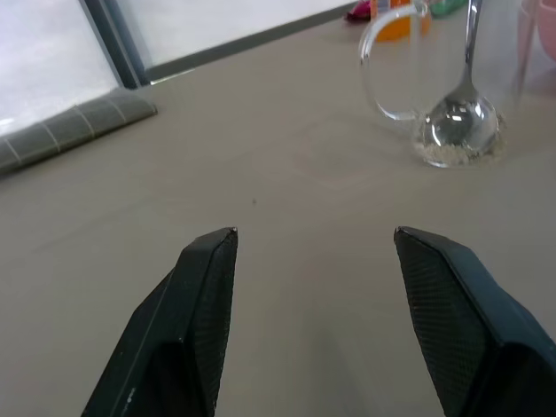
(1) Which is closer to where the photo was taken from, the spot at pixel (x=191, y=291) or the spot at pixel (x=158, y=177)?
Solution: spot at pixel (x=191, y=291)
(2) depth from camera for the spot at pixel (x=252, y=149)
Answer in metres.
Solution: 0.30
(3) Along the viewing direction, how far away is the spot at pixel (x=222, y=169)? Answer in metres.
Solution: 0.28
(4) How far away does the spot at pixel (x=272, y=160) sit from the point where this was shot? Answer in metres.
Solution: 0.27
